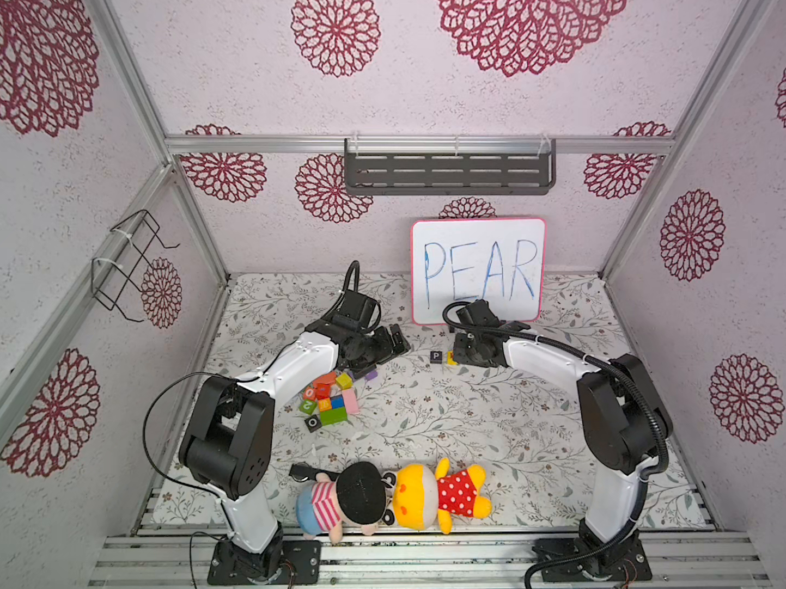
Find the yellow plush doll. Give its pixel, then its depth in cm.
(421, 497), 76.1 cm
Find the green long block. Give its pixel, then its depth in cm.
(333, 415), 94.5 cm
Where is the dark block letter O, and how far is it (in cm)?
(312, 422), 92.4 cm
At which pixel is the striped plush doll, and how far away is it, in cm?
(356, 498), 74.3 cm
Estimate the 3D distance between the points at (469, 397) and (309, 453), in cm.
39.3
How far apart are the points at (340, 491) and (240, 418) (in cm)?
36.6
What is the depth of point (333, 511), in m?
0.755
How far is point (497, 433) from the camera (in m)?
0.922
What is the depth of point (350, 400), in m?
0.960
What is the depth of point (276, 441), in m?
0.911
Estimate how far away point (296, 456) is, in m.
0.888
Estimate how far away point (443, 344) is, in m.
1.081
